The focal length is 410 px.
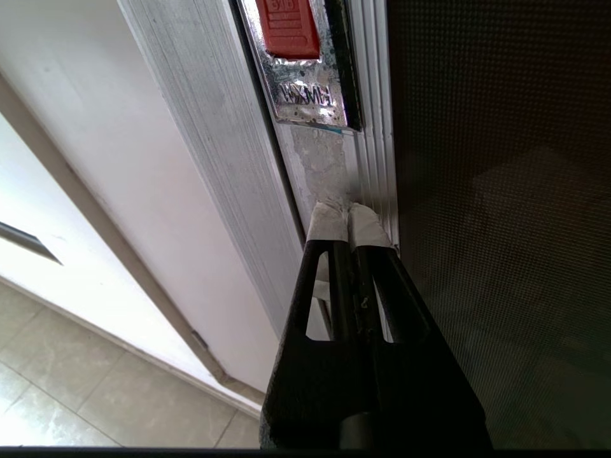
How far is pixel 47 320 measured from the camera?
6.510ft

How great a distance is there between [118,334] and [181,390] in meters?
0.38

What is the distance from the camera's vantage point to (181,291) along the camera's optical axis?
102.4 centimetres

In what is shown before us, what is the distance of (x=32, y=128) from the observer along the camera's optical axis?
76.1cm

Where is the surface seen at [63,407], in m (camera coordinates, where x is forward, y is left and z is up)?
(1.675, 0.991, -0.732)

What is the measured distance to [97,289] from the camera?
1315 millimetres

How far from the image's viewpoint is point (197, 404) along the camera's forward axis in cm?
155.5

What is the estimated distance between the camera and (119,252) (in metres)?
0.97

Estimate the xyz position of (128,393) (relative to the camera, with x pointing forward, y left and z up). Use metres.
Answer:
(1.654, 0.716, -0.666)

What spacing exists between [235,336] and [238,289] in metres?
0.29

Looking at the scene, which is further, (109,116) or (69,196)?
(69,196)

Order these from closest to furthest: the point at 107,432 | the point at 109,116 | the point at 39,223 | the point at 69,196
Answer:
the point at 109,116 → the point at 69,196 → the point at 39,223 → the point at 107,432

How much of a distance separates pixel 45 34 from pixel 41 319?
6.108 feet

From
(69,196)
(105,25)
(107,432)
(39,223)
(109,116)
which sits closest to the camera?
(105,25)

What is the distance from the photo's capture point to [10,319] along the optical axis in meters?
2.02

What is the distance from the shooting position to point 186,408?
155.3 centimetres

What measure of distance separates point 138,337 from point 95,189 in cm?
87.1

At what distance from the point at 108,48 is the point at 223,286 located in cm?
49.8

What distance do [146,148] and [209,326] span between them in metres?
0.62

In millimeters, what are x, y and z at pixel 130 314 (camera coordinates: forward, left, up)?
(1342, 572, -280)

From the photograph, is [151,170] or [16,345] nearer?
[151,170]

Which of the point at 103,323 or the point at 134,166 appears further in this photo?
the point at 103,323

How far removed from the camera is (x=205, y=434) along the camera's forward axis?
4.873 feet
